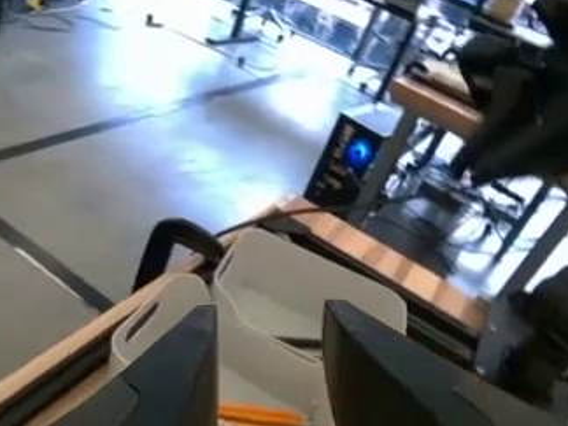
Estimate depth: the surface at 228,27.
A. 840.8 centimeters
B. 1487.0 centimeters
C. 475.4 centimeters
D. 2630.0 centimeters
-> C
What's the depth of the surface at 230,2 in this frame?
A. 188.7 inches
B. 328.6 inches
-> A
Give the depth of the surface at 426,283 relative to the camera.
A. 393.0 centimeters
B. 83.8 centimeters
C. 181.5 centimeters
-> B
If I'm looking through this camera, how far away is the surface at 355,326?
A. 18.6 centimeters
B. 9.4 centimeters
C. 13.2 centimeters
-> B
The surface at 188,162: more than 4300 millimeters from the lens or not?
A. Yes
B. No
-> B
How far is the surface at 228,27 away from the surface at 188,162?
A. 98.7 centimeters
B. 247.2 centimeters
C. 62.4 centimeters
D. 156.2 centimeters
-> B
